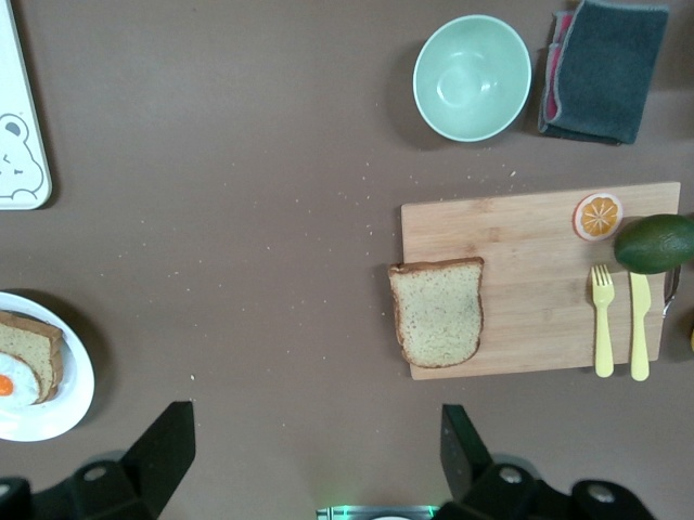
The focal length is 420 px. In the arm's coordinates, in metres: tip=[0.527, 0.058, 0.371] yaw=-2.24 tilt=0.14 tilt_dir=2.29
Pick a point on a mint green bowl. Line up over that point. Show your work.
Mint green bowl: at (473, 70)
Where the gripper would land: (345, 233)
Error right in the picture ≈ 0.143 m
Error up in the picture ≈ 0.183 m
Picture right, in the arm's axes = (cos(yaw), sin(yaw)) = (cos(-2.24), sin(-2.24)) = (-0.620, -0.784)
Picture up, in the arm's axes = (-sin(yaw), cos(yaw)) = (0.784, -0.620)
Move = error right × picture right + error up × picture up = 0.143 × (-0.620, -0.784) + 0.183 × (0.784, -0.620) = (0.055, -0.226) m
Target = tip + move = (0.527, 0.058) + (0.055, -0.226) = (0.582, -0.168) m
Length of the move = √(0.055² + (-0.226)²) = 0.233 m
Lined up before the move (within 0.02 m)? 0.233 ≥ 0.02, so no
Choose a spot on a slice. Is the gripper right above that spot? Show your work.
Slice: at (439, 316)
Where the gripper would land: (345, 233)
Error right in the picture ≈ 0.116 m
Error up in the picture ≈ -0.100 m
Picture right, in the arm's axes = (cos(yaw), sin(yaw)) = (cos(-2.24), sin(-2.24)) = (-0.620, -0.784)
Picture up, in the arm's axes = (-sin(yaw), cos(yaw)) = (0.784, -0.620)
Move = error right × picture right + error up × picture up = 0.116 × (-0.620, -0.784) + (-0.100) × (0.784, -0.620) = (-0.150, -0.029) m
Target = tip + move = (0.527, 0.058) + (-0.150, -0.029) = (0.377, 0.029) m
Length of the move = √((-0.150)² + (-0.029)²) = 0.153 m
Lined up (within 0.02 m)? 0.153 ≥ 0.02, so no
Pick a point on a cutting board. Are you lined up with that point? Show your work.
Cutting board: at (536, 278)
Where the gripper would land: (345, 233)
Error right in the picture ≈ 0.238 m
Error up in the picture ≈ -0.057 m
Picture right, in the arm's axes = (cos(yaw), sin(yaw)) = (cos(-2.24), sin(-2.24)) = (-0.620, -0.784)
Picture up, in the arm's axes = (-sin(yaw), cos(yaw)) = (0.784, -0.620)
Move = error right × picture right + error up × picture up = 0.238 × (-0.620, -0.784) + (-0.057) × (0.784, -0.620) = (-0.192, -0.151) m
Target = tip + move = (0.527, 0.058) + (-0.192, -0.151) = (0.335, -0.093) m
Length of the move = √((-0.192)² + (-0.151)²) = 0.244 m
Lined up (within 0.02 m)? 0.244 ≥ 0.02, so no
